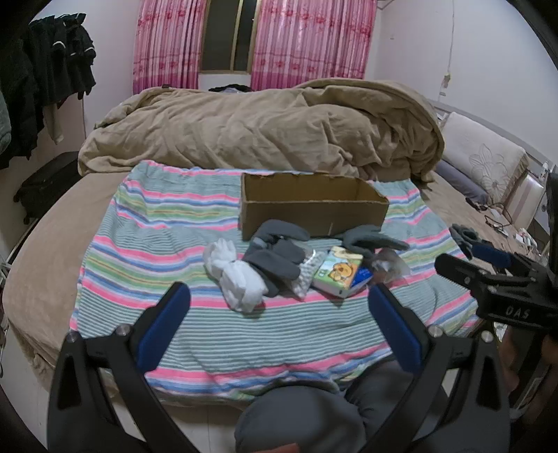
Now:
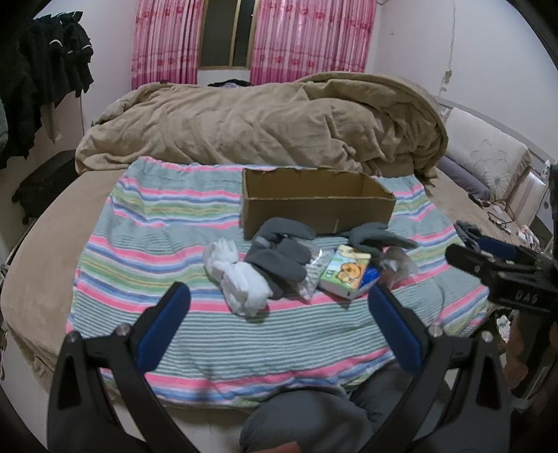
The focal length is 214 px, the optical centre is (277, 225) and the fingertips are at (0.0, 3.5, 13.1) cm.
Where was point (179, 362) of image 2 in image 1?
[179, 355]
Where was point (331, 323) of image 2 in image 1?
[324, 320]
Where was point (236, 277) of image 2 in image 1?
[235, 275]
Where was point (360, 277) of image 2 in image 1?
[352, 277]
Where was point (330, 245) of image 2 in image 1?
[324, 247]
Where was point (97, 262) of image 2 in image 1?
[101, 260]
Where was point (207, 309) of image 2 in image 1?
[206, 305]
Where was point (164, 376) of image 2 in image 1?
[164, 369]
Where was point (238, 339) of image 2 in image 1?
[235, 333]
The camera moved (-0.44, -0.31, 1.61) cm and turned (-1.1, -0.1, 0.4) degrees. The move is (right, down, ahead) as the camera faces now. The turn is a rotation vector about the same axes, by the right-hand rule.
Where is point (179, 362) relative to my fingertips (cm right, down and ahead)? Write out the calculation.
Same point in image 1: (179, 355)
Lens distortion: too large to triangulate
Depth by eye ≈ 17.1 cm
Right of the camera ≈ -10.1 cm
Down from the camera ≈ 14.2 cm
From the fingertips = (right, down, depth) - fingertips = (-10.1, 14.2, 17.1) - (0.0, 3.5, 13.1) = (-10.1, 10.7, 4.0) cm
Between the fingers? no
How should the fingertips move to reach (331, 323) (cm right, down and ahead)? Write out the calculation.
Same point in image 1: (324, 320)
Lens distortion: too large to triangulate
Depth by eye ≈ 22.3 cm
Right of the camera ≈ 6.3 cm
Down from the camera ≈ 11.3 cm
From the fingertips = (right, down, depth) - fingertips = (6.3, 11.3, 22.3) - (0.0, 3.5, 13.1) = (6.3, 7.8, 9.2) cm
Between the fingers? no
